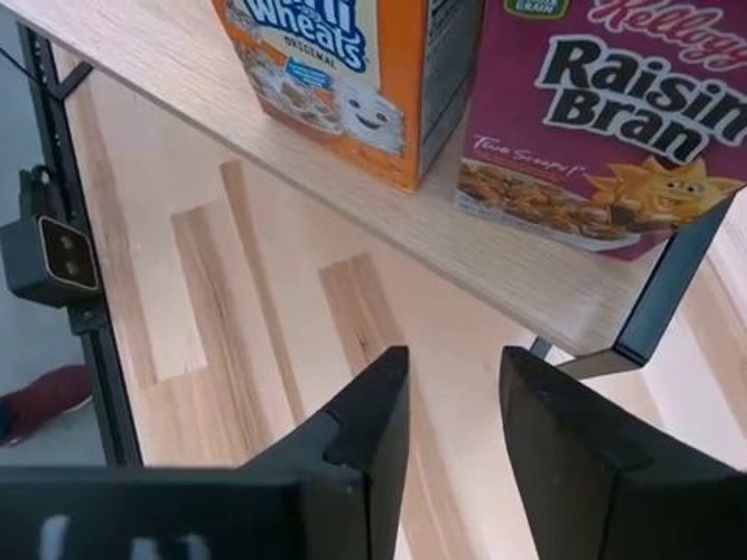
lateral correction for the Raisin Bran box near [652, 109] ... Right.
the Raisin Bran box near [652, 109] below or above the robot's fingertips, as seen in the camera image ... Above.
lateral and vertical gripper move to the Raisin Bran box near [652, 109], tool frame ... 42 mm right, 52 mm up.
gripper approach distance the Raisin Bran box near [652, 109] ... 19 mm.
